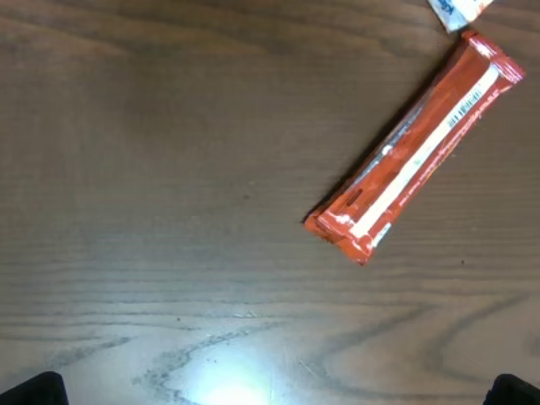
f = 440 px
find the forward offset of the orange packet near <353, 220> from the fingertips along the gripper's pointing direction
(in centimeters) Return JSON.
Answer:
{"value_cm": 20}
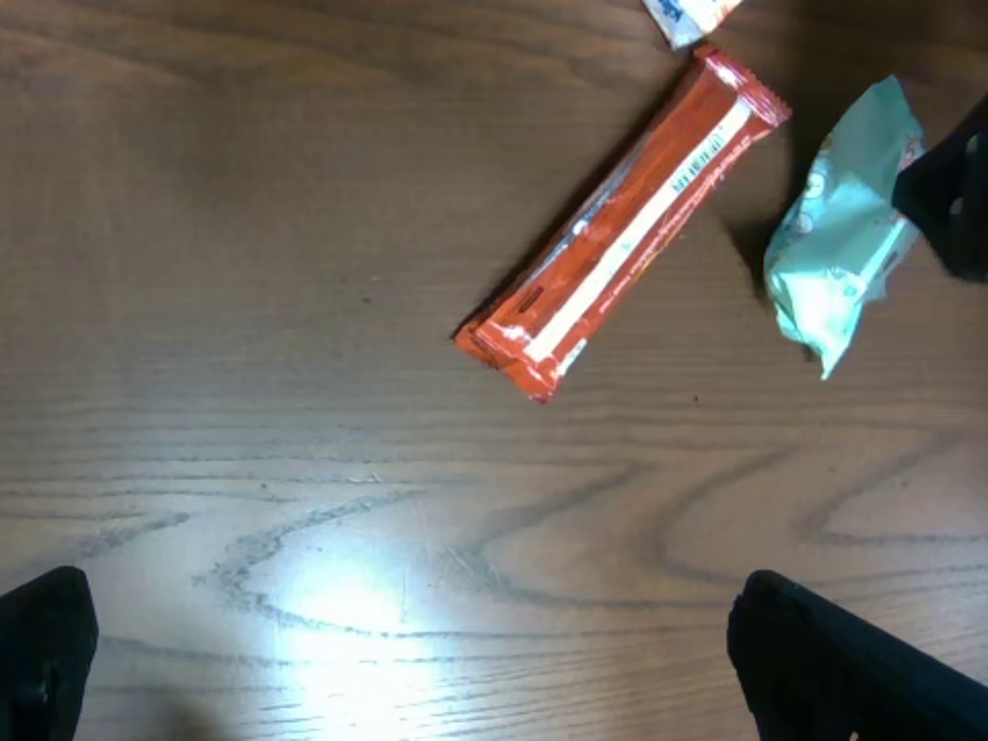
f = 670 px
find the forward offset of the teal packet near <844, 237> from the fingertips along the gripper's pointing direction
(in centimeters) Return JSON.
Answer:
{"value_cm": 23}
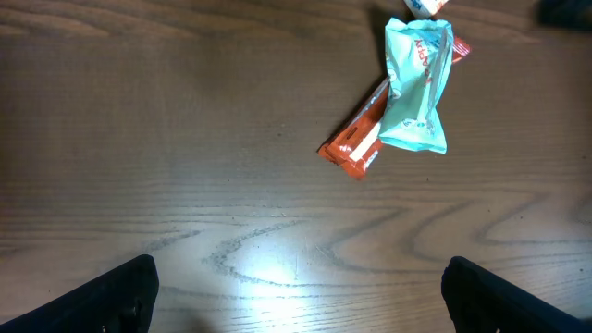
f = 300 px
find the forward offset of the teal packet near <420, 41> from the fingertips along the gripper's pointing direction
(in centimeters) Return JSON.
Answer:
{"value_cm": 22}
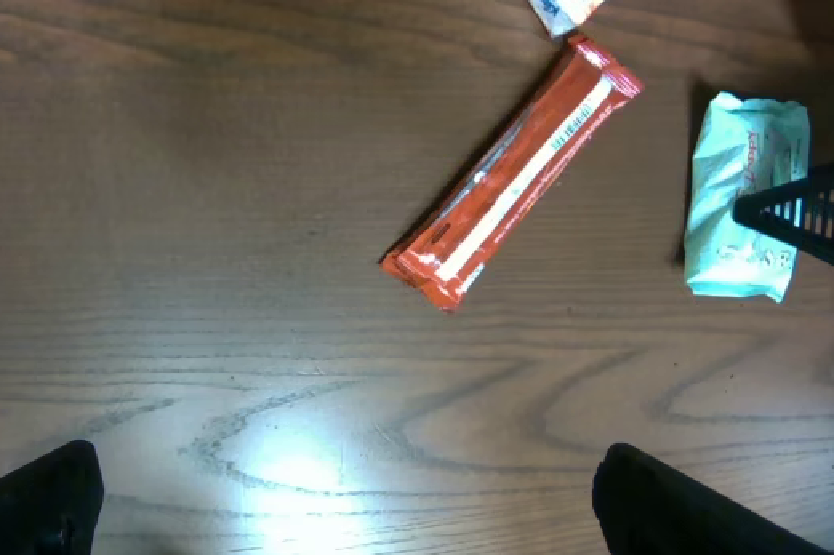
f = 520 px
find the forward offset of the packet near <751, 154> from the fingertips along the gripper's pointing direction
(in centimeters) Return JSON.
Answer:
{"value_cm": 27}
